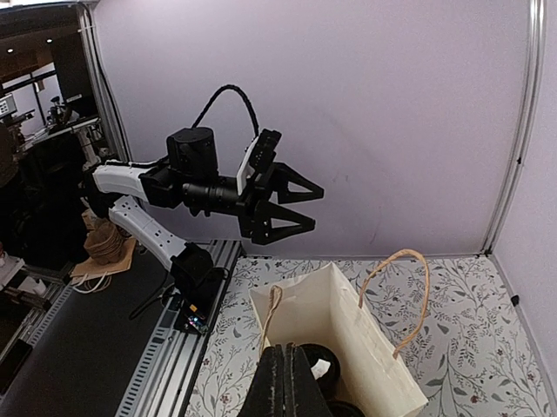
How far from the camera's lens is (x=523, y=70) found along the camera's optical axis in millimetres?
461

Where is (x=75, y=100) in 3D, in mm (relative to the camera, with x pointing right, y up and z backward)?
(-626, 325, -720)

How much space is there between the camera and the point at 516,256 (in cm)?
57.5

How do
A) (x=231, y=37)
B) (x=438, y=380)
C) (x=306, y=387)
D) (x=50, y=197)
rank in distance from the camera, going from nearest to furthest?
(x=306, y=387) → (x=438, y=380) → (x=231, y=37) → (x=50, y=197)

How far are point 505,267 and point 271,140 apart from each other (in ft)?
2.357

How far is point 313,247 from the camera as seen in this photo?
81.9 centimetres

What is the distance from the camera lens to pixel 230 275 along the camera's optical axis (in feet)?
2.402

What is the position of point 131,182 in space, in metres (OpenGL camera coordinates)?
(-0.264, 0.044, -0.484)

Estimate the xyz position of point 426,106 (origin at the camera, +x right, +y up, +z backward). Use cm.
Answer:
(31.5, 21.5, -56.1)

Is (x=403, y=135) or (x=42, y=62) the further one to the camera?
(x=42, y=62)

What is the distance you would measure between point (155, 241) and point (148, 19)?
1.623ft

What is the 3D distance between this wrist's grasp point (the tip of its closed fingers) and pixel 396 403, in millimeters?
259

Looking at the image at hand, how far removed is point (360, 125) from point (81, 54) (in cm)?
79.8

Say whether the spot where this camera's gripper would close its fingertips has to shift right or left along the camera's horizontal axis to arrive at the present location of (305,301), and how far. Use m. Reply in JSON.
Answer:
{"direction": "right", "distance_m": 0.034}

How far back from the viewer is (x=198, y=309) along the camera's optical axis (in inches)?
24.31

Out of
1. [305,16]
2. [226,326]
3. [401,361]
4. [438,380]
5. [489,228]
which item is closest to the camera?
[401,361]

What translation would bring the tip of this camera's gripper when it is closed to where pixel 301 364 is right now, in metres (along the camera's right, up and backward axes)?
(0.005, 0.006, 0.015)

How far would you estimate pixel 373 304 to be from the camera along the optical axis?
0.613 m

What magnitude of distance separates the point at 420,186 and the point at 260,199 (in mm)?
453

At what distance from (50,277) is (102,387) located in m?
0.465

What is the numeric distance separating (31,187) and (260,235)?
11.546ft

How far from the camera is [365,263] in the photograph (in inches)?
28.44

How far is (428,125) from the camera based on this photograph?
583mm

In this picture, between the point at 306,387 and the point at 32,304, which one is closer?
the point at 306,387

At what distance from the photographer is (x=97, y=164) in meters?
0.553

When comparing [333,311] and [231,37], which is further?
[231,37]

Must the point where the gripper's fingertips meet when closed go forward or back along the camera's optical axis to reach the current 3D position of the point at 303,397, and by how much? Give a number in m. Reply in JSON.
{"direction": "back", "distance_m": 0.030}
